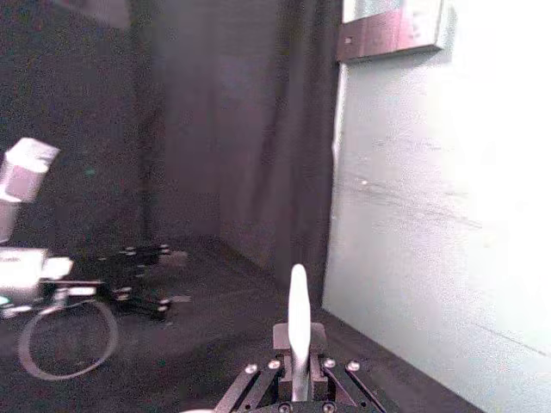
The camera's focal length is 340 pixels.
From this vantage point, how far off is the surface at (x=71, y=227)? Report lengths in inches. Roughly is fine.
30 inches.
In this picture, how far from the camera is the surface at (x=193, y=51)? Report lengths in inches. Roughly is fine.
That's 29 inches.
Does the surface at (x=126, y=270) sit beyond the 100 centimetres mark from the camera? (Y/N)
N
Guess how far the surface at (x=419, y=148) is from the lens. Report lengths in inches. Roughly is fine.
I'd say 28 inches.
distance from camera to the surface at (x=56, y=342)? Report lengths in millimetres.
Its depth is about 435 millimetres.
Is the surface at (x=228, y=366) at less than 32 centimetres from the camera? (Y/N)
N
